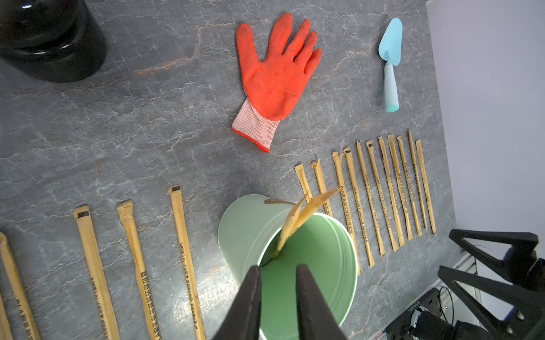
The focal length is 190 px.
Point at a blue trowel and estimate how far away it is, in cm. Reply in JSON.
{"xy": [390, 43], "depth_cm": 42.9}
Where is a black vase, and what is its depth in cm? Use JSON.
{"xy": [52, 38], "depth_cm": 15.4}
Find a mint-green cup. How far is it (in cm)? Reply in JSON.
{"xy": [320, 246], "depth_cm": 22.2}
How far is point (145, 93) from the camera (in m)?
0.244
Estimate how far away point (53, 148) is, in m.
0.207
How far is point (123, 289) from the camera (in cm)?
22.9
